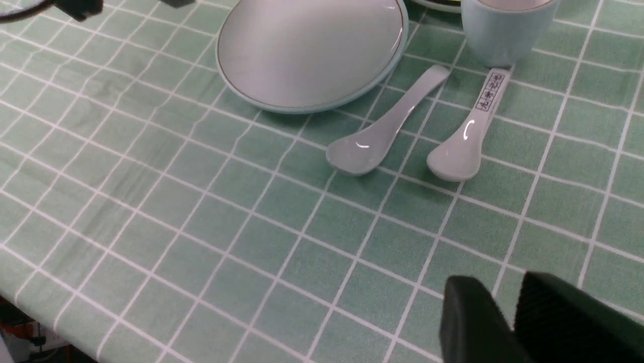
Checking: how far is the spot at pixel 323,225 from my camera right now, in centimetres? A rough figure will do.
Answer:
36 centimetres.
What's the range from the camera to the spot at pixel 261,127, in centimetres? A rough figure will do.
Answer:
Depth: 41 centimetres.
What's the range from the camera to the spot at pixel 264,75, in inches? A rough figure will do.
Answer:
Maybe 17 inches.
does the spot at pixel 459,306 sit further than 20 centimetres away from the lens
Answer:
nope
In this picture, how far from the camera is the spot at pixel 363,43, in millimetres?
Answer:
I'd estimate 422 millimetres.
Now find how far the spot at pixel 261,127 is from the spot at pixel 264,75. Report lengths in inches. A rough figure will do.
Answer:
Just about 2 inches.
